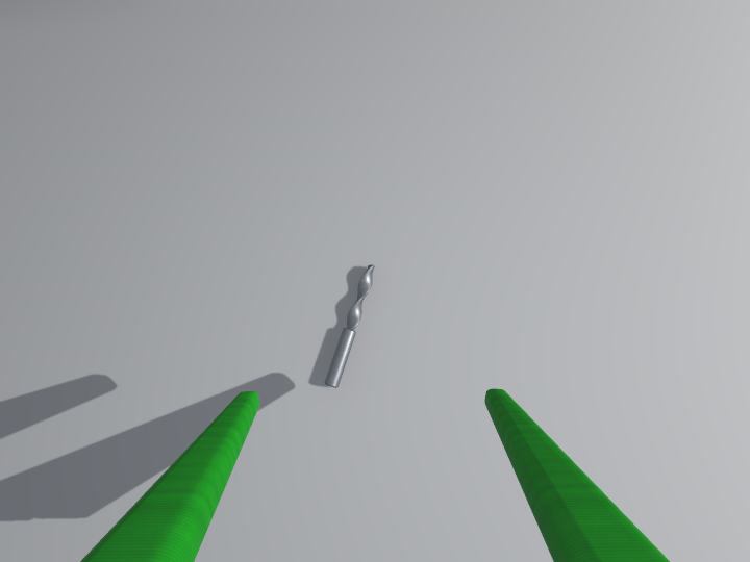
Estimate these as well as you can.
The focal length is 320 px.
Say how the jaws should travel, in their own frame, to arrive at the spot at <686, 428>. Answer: right: 15.2 centimeters, down: 4.8 centimeters, forward: 3.0 centimeters
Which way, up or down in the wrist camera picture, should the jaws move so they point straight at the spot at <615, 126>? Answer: up
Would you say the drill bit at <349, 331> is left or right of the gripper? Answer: left
